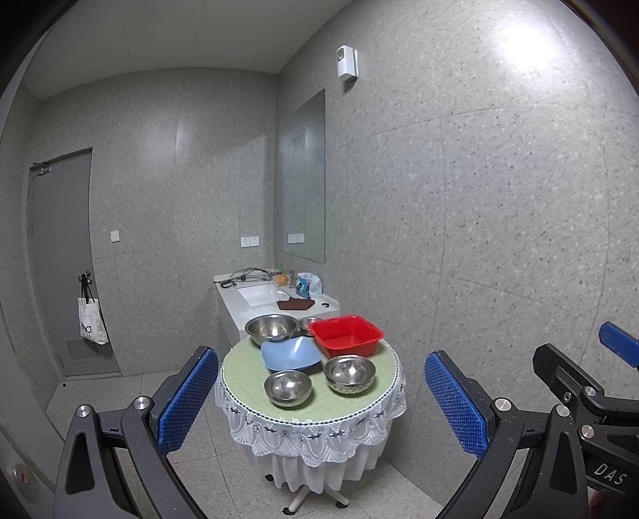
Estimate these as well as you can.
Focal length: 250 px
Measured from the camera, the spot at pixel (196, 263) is 198cm away.
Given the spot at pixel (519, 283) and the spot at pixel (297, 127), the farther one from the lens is the spot at pixel (297, 127).
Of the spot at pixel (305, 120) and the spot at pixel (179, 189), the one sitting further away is the spot at pixel (179, 189).
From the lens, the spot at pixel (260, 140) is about 203cm away.
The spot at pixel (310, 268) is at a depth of 171cm.
